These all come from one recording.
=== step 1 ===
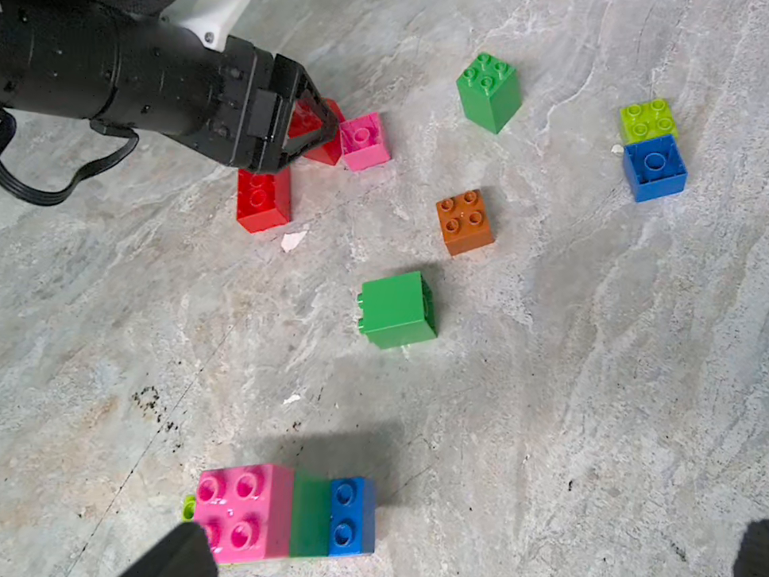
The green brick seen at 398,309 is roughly 1.8 inches across.
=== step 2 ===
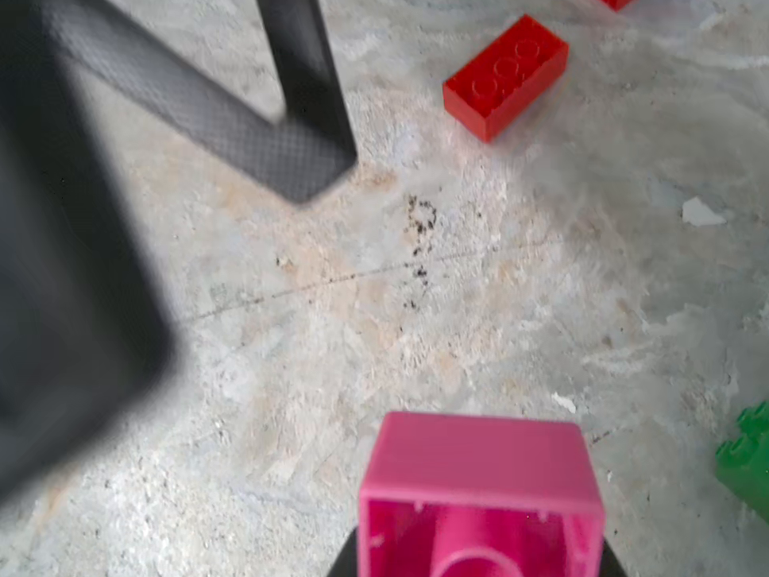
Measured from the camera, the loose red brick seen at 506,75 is 11.3 inches away.
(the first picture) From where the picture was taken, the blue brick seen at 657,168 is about 14.1 inches away.
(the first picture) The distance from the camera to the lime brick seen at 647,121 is 14.8 inches.
